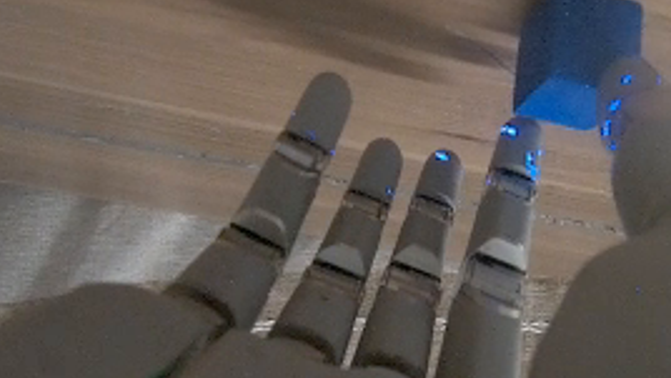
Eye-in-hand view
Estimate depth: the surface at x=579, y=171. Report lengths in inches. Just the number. 10.2
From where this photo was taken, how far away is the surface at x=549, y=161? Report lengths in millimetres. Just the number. 255
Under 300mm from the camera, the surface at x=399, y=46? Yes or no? Yes
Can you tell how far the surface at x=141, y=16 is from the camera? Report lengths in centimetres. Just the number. 21.3
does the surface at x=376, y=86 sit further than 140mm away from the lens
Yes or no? Yes
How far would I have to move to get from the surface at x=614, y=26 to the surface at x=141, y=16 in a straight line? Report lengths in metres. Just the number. 0.157
